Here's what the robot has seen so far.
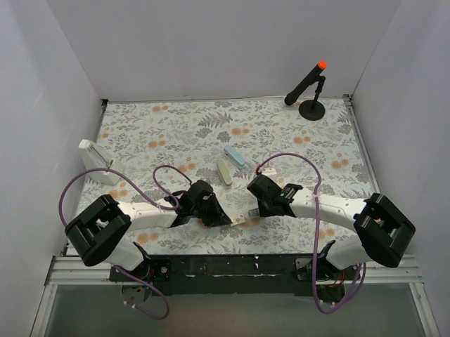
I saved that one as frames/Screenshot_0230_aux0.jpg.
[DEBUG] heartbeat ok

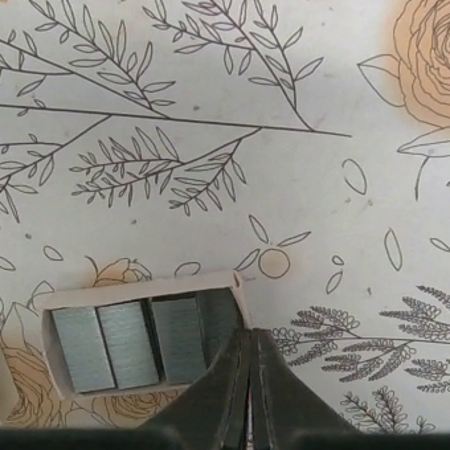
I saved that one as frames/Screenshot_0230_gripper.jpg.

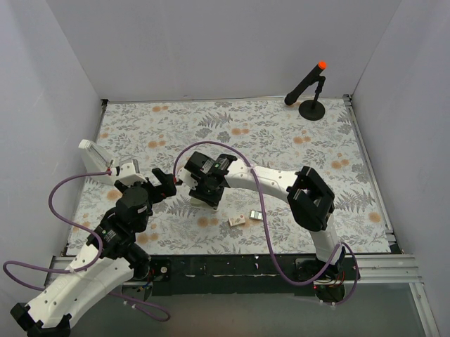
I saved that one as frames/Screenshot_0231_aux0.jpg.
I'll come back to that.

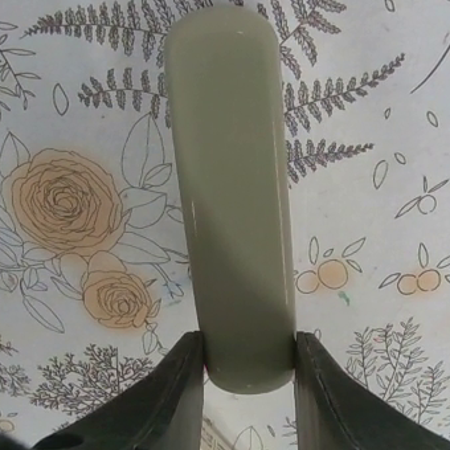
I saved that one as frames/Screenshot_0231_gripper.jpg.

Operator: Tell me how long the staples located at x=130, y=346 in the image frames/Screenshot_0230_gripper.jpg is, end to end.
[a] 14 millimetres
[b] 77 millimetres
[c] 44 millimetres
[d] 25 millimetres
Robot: [d] 25 millimetres
